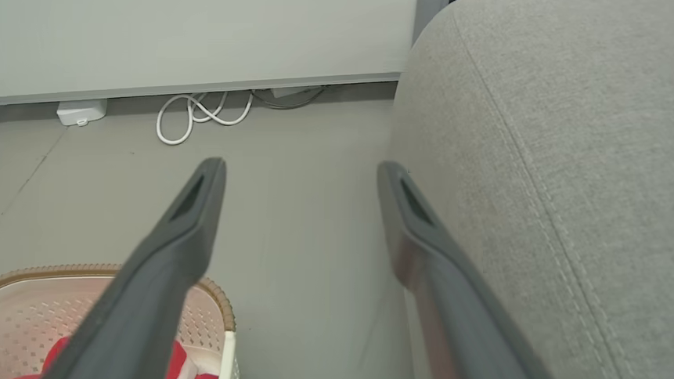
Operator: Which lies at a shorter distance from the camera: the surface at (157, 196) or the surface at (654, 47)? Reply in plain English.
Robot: The surface at (654, 47).
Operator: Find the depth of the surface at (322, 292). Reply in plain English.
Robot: I'd estimate 0.529 m.
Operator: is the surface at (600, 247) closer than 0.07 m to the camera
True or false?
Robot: False
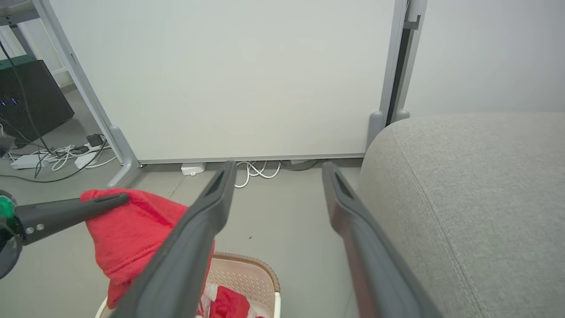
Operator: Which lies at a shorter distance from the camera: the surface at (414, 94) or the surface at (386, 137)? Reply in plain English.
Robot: The surface at (386, 137).
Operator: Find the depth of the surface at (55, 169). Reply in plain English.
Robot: I'd estimate 1.048 m.
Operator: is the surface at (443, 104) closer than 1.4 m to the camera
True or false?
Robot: True
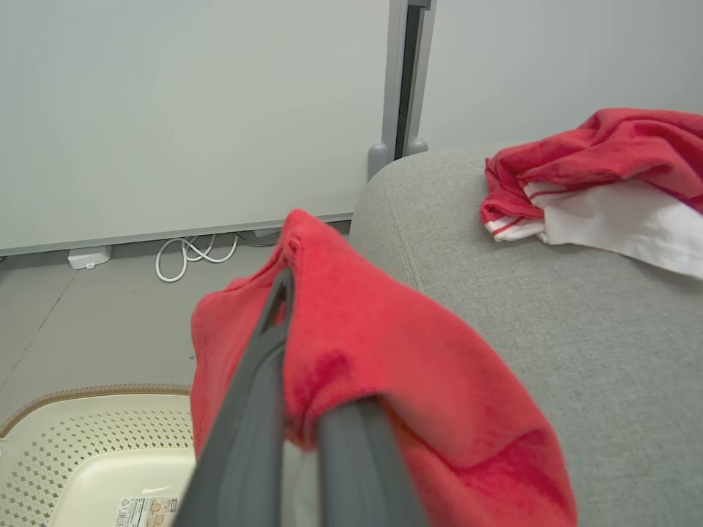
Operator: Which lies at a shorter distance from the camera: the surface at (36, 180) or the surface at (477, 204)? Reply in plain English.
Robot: The surface at (477, 204).
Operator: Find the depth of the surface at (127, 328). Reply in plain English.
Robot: I'd estimate 0.673 m.
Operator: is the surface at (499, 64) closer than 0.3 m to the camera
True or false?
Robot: False
